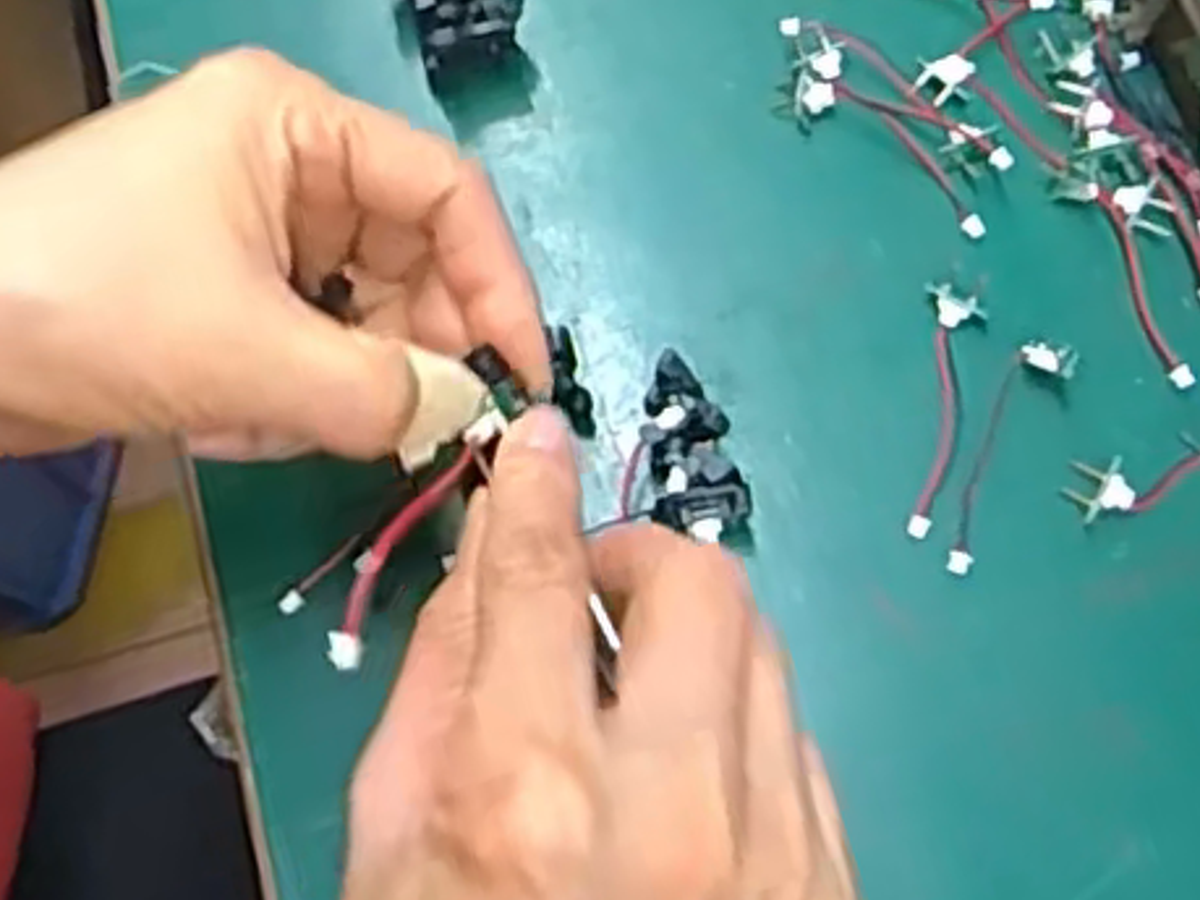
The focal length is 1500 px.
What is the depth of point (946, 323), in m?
0.346
